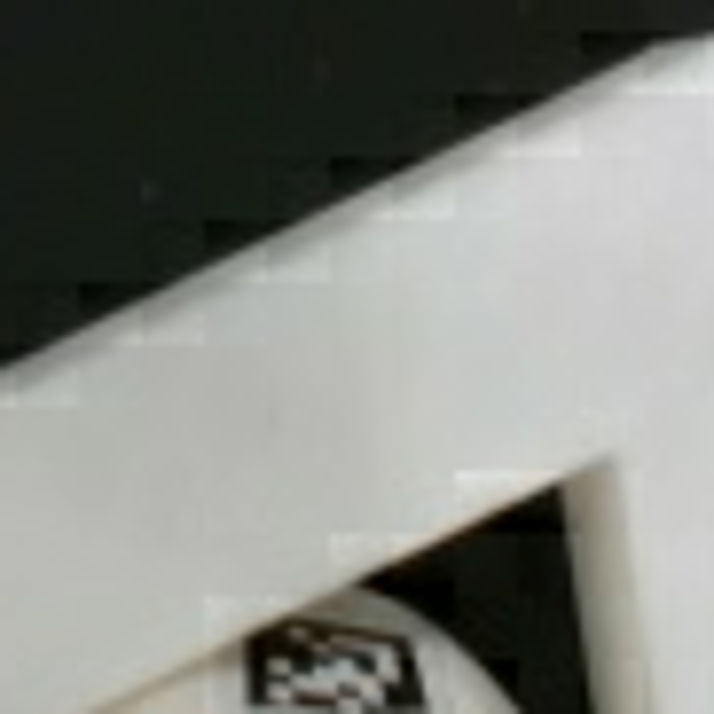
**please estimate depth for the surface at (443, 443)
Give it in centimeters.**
13.0 cm

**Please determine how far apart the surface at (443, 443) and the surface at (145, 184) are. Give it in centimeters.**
4.7 cm

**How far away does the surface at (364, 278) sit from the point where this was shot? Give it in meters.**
0.128 m

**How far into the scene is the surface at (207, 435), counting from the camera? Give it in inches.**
5.0 in

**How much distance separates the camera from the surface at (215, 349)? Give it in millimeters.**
126 mm

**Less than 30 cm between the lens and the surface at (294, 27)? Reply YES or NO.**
YES

